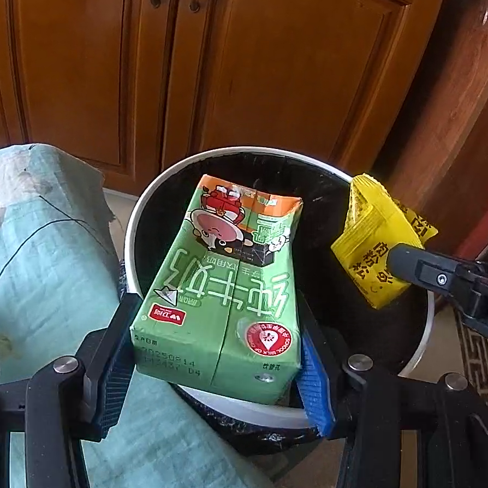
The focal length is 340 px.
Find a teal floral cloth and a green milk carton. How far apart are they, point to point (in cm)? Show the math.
Teal floral cloth: pixel (24, 213), depth ≈ 22.0 cm
Green milk carton: pixel (215, 323), depth ≈ 9.5 cm
Gap across the image ≈ 14.0 cm
Depth gap = 22.0 − 9.5 = 12.5 cm
Straight-line distance = √(gap across the image² + depth gap²) = √(14.0² + 12.5²) = 18.8 cm
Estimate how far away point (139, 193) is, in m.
0.864
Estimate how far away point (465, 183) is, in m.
0.484
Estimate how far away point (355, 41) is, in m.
0.505
